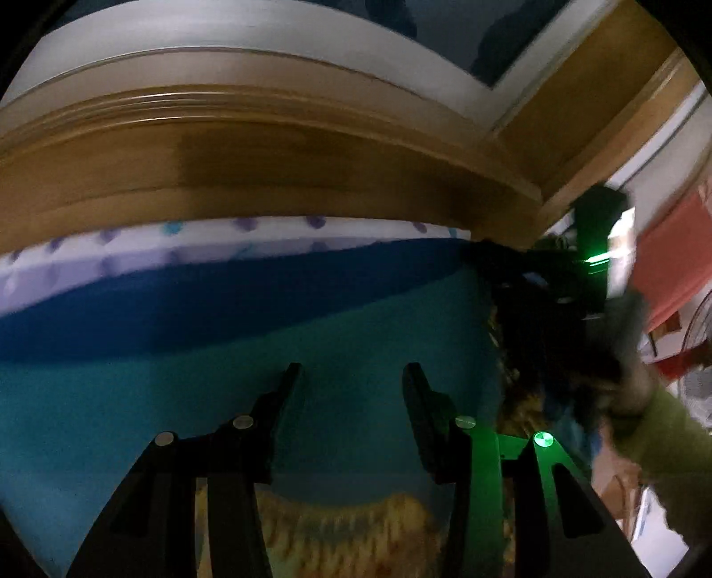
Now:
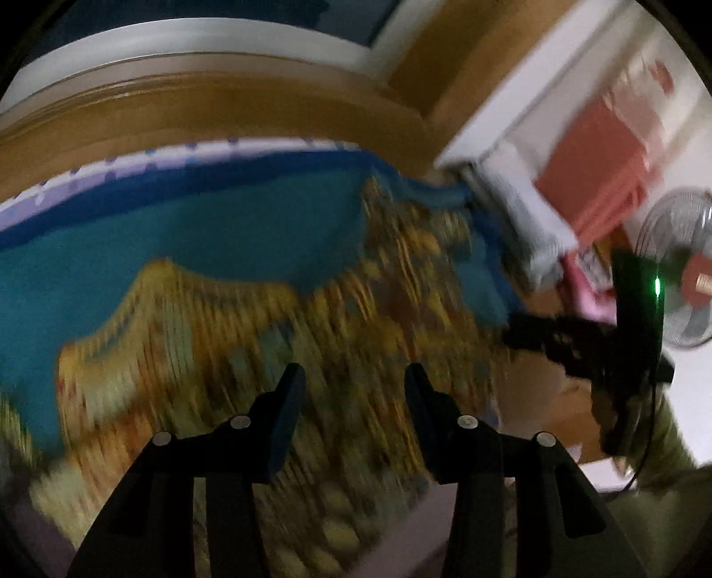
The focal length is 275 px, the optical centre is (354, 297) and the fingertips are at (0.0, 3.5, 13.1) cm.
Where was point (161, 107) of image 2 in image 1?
[197, 150]
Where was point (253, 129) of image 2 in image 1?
[338, 199]
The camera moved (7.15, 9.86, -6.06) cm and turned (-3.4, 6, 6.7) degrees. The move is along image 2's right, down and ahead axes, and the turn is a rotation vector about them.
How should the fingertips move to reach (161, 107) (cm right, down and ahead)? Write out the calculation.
Same point in image 1: (197, 150)
Lens distortion: too large to triangulate
Depth by eye ≈ 14.9 cm
Right of the camera ≈ -16.7 cm
Down from the camera ≈ -16.5 cm
Offset = (right, down, depth) - fingertips = (-16.7, -16.5, 14.9) - (0.0, 3.5, 13.1) = (-16.7, -20.0, 1.8) cm
Between the fingers? no
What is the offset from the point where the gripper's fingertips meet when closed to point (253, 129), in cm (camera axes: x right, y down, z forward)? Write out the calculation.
Same point in image 1: (338, 199)
Lens distortion: too large to triangulate
Depth by eye ≈ 22.4 cm
Right of the camera ≈ -10.1 cm
Down from the camera ≈ -16.9 cm
Offset = (right, down, depth) - fingertips = (-10.1, -16.9, 22.4) - (0.0, 3.5, 13.1) = (-10.1, -20.4, 9.3) cm
Between the fingers? no
